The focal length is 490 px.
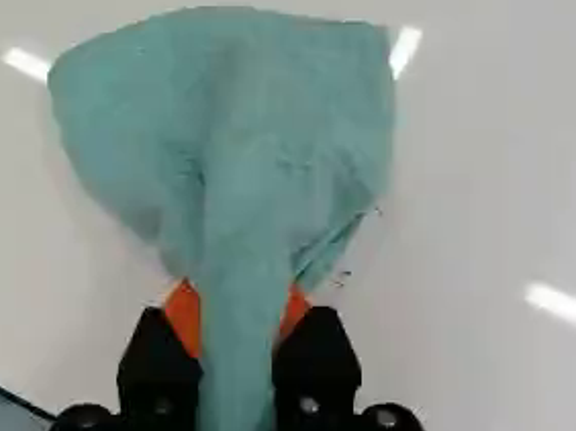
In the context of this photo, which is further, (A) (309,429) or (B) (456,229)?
(B) (456,229)

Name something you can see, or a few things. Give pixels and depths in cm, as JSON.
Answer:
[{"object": "green towel", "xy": [237, 123], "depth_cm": 16.1}]

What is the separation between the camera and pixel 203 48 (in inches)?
7.74

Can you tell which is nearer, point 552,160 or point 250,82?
point 250,82

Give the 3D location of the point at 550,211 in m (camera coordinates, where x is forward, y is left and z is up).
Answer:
(0.239, -0.120, 0.002)

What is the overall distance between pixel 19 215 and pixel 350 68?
6.24 inches

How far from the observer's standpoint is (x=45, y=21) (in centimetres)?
25.2

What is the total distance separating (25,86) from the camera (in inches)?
9.27

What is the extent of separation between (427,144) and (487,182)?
0.107 feet

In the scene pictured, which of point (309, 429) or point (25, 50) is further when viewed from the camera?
point (25, 50)

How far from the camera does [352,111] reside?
186 mm

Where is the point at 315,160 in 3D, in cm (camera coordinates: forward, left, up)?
(16.5, -0.9, 1.8)

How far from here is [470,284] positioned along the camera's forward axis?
0.221 m

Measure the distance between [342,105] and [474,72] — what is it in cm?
11.5

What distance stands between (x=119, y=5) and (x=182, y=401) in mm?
225

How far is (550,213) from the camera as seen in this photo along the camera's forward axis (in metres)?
0.238

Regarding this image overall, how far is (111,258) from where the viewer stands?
0.679 feet

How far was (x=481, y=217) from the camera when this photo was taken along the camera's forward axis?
234 mm
